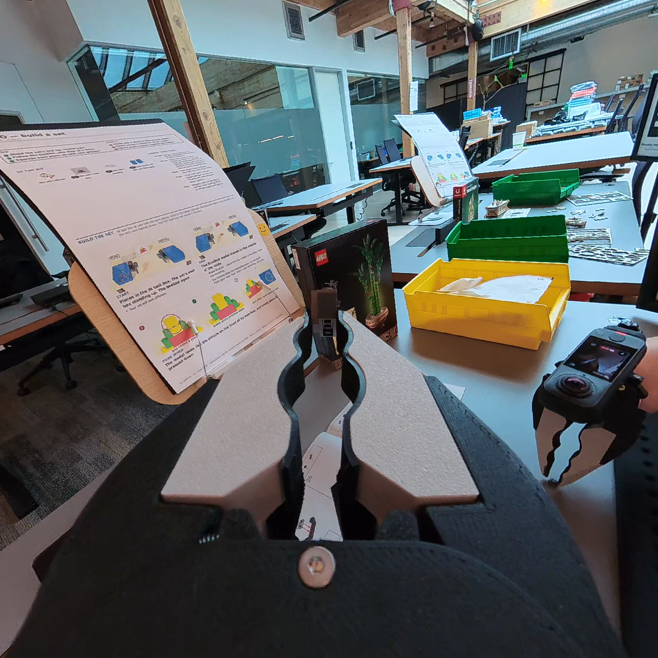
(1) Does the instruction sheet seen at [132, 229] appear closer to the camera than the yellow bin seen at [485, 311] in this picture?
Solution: Yes.
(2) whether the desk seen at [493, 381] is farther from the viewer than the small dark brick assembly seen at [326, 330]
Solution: Yes.
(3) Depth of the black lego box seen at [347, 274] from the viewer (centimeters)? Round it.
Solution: 62
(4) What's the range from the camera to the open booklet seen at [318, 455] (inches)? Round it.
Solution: 19
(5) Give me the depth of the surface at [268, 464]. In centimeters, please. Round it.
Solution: 7
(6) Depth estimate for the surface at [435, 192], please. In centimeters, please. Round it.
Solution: 141
